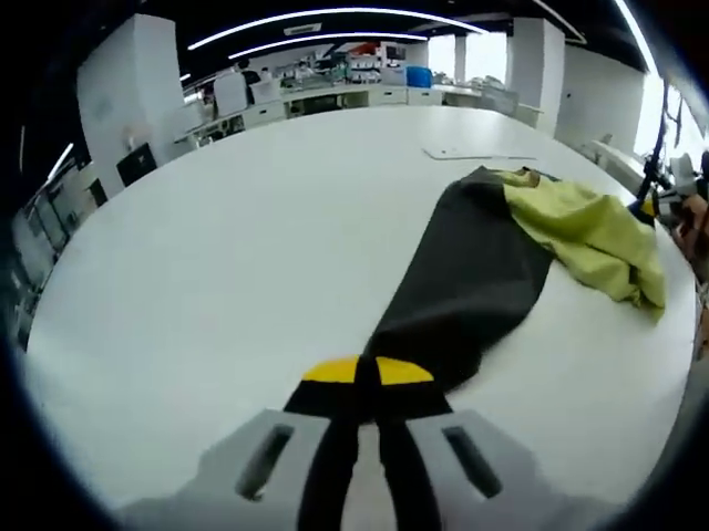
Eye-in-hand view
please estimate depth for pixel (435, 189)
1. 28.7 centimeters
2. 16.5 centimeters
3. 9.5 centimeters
1
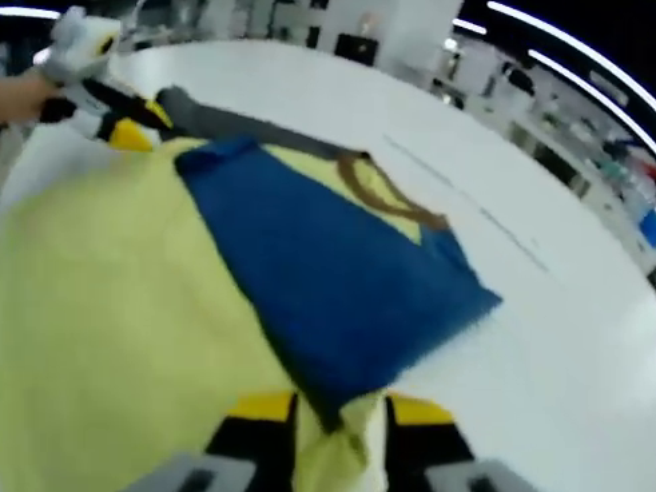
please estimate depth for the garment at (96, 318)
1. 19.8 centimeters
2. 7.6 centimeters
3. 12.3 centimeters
3
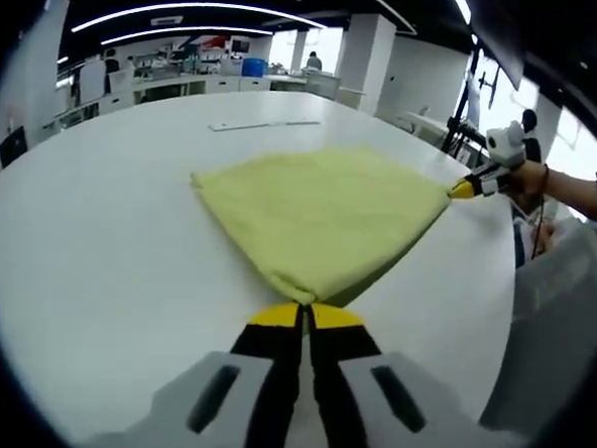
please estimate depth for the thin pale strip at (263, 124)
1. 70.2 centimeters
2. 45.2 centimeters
2
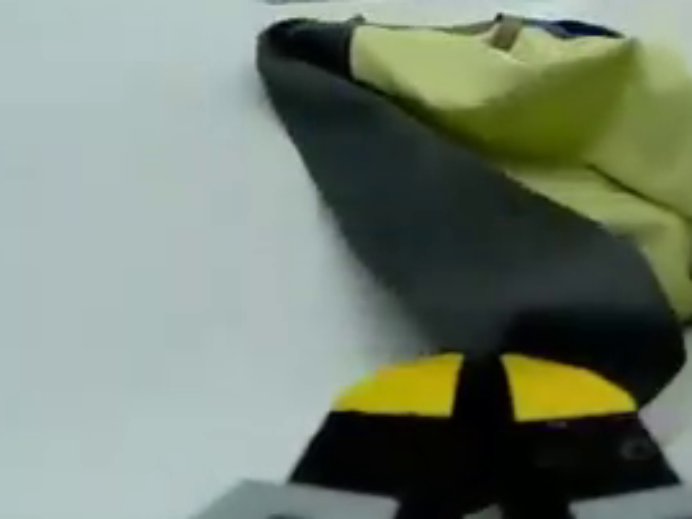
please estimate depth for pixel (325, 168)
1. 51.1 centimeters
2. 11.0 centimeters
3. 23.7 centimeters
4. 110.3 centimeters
3
